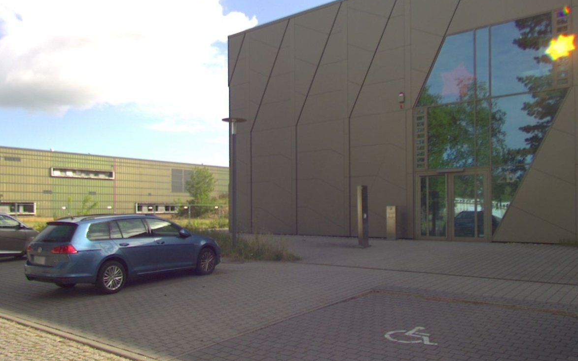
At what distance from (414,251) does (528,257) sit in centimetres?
311

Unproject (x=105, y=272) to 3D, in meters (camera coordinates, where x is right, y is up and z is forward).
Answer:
(-3.41, -1.67, 8.84)

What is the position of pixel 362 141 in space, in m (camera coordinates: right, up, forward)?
(2.99, 1.54, 20.53)

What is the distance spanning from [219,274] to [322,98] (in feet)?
40.6

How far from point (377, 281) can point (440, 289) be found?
1.38m

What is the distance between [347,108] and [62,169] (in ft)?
208

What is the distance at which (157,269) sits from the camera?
9.94m

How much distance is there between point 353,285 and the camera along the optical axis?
9430 millimetres

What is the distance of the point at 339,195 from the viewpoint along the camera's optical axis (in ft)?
69.1

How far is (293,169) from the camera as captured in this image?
884 inches

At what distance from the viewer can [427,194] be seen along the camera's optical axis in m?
18.7

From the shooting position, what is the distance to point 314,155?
72.0 ft

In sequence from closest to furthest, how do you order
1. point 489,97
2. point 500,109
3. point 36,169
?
point 489,97 → point 500,109 → point 36,169

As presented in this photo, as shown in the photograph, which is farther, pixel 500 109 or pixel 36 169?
pixel 36 169

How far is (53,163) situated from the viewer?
236ft

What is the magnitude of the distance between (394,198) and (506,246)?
15.6ft

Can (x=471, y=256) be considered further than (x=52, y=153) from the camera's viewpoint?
No

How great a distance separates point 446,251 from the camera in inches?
586

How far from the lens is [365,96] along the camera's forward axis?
20602 millimetres

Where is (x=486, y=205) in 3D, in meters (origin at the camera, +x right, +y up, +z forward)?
(6.80, -0.85, 17.56)

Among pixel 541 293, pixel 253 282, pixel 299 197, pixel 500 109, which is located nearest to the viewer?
pixel 541 293

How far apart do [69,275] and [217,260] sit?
3755 mm

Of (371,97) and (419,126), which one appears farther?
(371,97)
